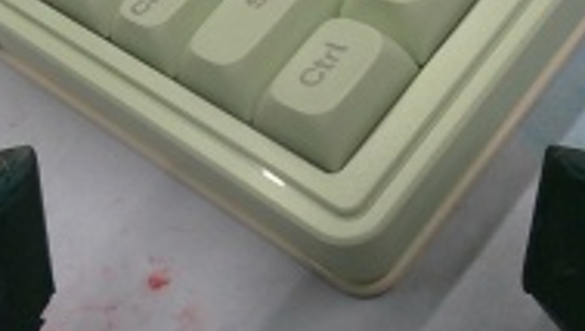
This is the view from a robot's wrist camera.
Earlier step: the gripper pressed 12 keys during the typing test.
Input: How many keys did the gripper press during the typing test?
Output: It pressed 12 keys.
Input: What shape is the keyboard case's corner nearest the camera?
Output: It is a rounded corner.
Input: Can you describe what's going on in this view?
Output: The corner of a pale green keyboard points toward the camera, with a few matching keycaps in view, one of them labeled Ctrl. It rests on a light grayish surface that has some reddish marks on it. Dark gripper fingers show at the left and right edges.
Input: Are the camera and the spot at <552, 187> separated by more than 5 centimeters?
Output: yes
